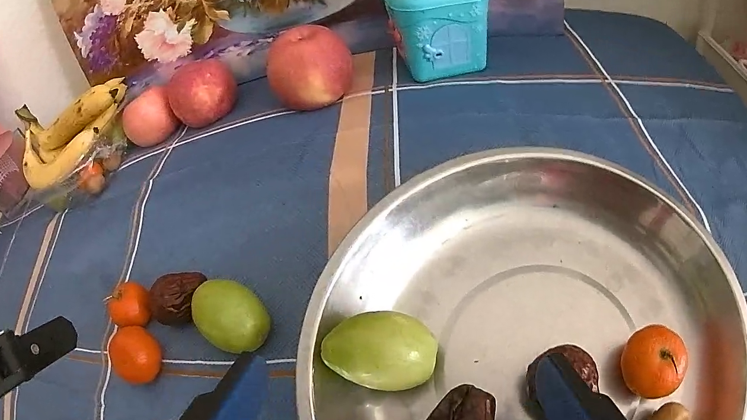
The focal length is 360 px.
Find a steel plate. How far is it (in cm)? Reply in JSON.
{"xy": [520, 158], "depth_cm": 19.2}
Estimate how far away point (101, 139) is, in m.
0.287
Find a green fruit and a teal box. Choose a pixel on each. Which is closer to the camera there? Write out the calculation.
Green fruit: pixel (381, 350), depth: about 14.9 cm
Teal box: pixel (443, 28), depth: about 24.5 cm
Compare the depths: 14.9 < 24.5
Closer: green fruit
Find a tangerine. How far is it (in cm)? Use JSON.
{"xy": [654, 368], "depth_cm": 12.9}
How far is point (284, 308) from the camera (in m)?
0.204
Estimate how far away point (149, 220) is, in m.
0.265
